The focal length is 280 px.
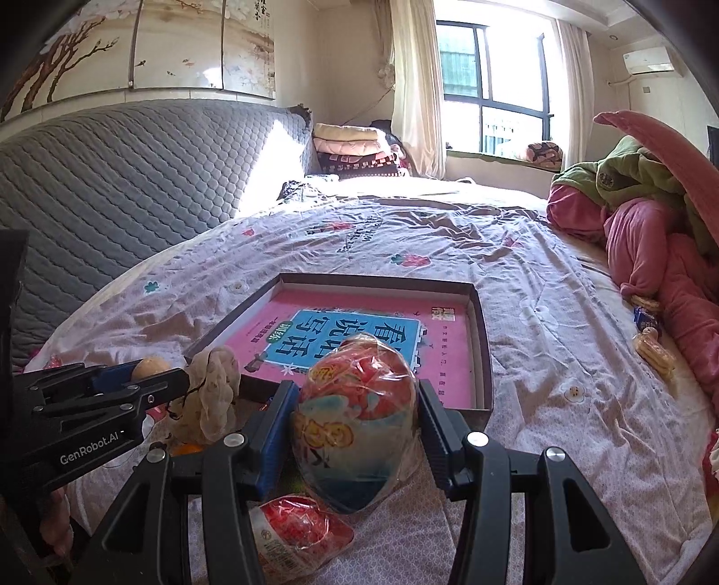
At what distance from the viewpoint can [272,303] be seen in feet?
1.34

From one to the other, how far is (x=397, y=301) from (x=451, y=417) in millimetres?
301

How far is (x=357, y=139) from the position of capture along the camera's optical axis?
1648 mm

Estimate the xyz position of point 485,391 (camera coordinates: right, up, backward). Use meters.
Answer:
(0.108, -0.064, -0.209)

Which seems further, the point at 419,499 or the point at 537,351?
the point at 537,351

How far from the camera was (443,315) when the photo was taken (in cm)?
34.2

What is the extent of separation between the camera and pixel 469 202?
913 millimetres

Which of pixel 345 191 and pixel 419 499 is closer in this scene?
pixel 419 499

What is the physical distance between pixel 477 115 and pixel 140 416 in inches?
147.63

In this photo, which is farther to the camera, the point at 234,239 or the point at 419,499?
the point at 234,239

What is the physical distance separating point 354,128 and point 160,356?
191.5 cm

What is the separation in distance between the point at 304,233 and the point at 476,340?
51.2 cm

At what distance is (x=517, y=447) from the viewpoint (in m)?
0.18

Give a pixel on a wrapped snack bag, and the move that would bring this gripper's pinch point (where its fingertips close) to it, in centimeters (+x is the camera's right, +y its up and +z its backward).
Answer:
(357, 405), offset (-0.1, 0.8, 4.6)

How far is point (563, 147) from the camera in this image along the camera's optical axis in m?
1.82

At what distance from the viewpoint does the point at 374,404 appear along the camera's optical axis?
8.4cm

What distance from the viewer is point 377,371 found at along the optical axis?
0.307 feet

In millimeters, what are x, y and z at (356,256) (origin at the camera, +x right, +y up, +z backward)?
(-1, 116, -535)
